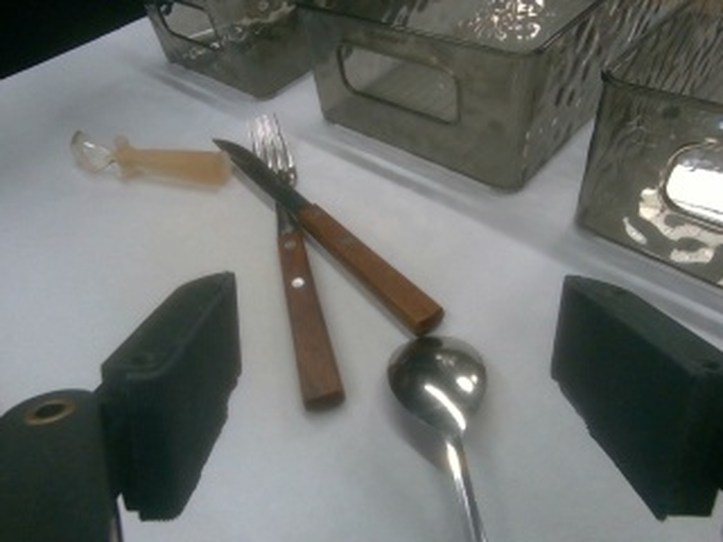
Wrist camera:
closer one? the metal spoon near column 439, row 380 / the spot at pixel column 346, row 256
the metal spoon near column 439, row 380

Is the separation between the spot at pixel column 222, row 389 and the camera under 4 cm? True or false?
false

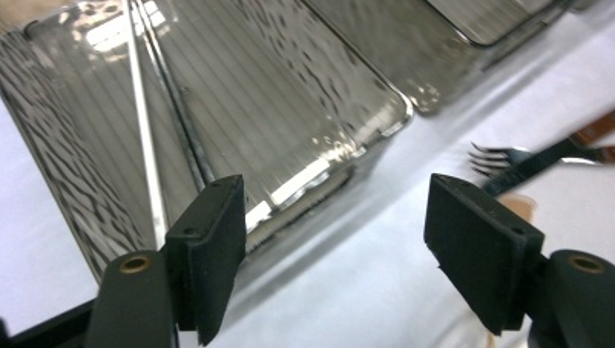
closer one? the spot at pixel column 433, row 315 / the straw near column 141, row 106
the spot at pixel column 433, row 315

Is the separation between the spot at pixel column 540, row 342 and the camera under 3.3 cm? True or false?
false

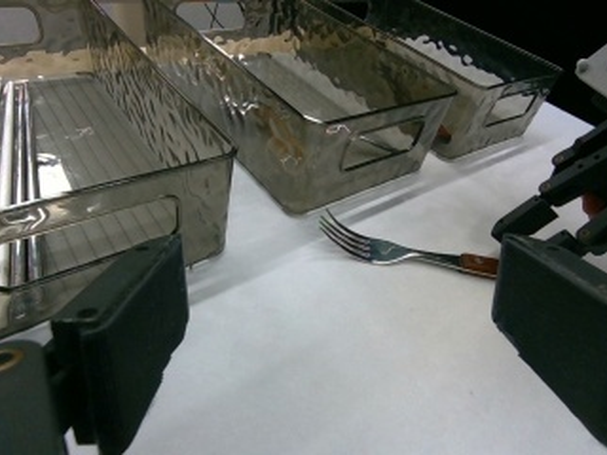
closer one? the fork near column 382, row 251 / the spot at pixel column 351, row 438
the spot at pixel column 351, row 438

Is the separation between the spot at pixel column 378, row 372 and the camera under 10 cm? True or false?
false

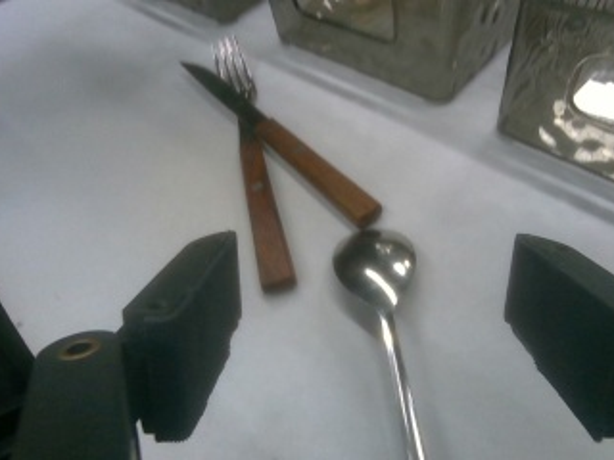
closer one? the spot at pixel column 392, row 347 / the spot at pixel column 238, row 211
the spot at pixel column 392, row 347

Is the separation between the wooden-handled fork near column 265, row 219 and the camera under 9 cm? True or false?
false

